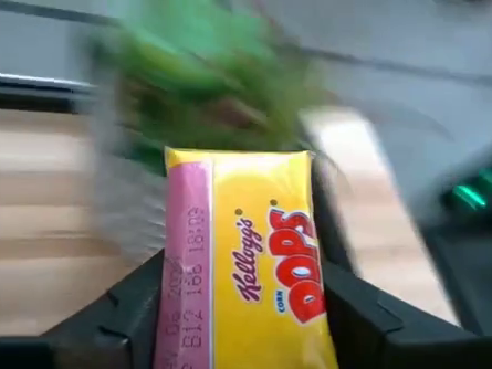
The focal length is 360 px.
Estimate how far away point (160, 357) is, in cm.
7.2
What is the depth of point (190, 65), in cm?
19.3
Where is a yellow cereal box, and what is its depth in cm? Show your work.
Location: (268, 265)
Endpoints: (163, 272), (322, 272)
Size in pixels = 322 - 163 = 159 px
True size ≈ 3.4 cm
Depth = focal length × true size / size in pixels = 360 × 3.4 / 159 = 7.7 cm
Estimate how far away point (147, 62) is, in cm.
19.4
